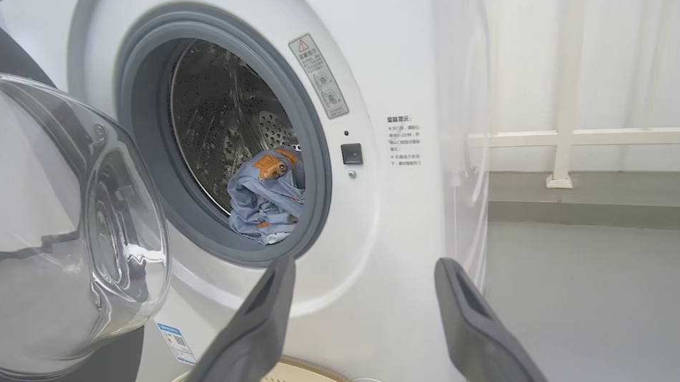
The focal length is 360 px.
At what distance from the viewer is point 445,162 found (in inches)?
13.55

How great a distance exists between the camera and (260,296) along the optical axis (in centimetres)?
9.3

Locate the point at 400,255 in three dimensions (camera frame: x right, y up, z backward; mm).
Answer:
(67, -73, -387)

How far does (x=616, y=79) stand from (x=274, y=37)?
3.612 ft

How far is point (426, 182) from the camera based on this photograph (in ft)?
1.126

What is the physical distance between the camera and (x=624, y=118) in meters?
1.049

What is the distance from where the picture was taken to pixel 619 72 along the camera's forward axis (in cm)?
101.9

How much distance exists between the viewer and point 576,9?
982 millimetres

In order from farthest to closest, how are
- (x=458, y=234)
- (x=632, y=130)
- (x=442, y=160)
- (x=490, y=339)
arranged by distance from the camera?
(x=632, y=130)
(x=458, y=234)
(x=442, y=160)
(x=490, y=339)

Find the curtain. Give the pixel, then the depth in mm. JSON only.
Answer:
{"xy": [650, 46], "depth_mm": 968}

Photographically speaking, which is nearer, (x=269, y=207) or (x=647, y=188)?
(x=269, y=207)

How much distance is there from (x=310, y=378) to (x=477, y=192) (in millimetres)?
412

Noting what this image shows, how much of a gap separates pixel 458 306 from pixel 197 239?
1.815 feet

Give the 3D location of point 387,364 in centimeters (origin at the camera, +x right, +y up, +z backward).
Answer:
(6.6, -24.4, -46.6)

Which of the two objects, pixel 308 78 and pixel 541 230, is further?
pixel 541 230

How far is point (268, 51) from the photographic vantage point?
389 millimetres

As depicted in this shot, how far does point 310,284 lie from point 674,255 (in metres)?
0.965

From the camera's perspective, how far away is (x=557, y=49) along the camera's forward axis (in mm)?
1061
